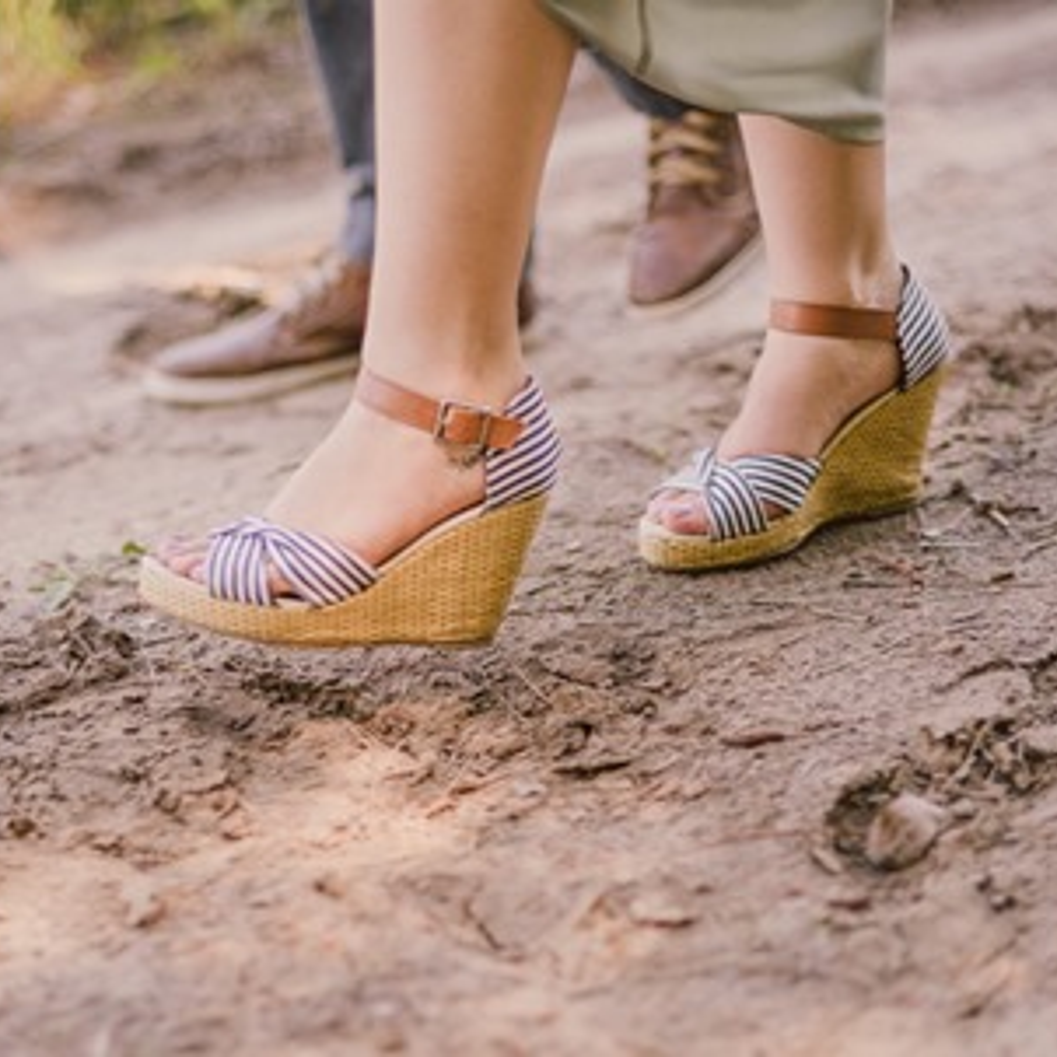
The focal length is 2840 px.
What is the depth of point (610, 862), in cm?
127.8
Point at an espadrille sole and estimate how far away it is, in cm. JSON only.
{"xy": [393, 603], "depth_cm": 142.2}
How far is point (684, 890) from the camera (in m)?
1.255
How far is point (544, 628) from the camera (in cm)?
149.9
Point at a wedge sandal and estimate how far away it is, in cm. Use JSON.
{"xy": [404, 582], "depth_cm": 141.8}
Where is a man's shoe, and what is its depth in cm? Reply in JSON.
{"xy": [281, 344], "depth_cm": 202.8}
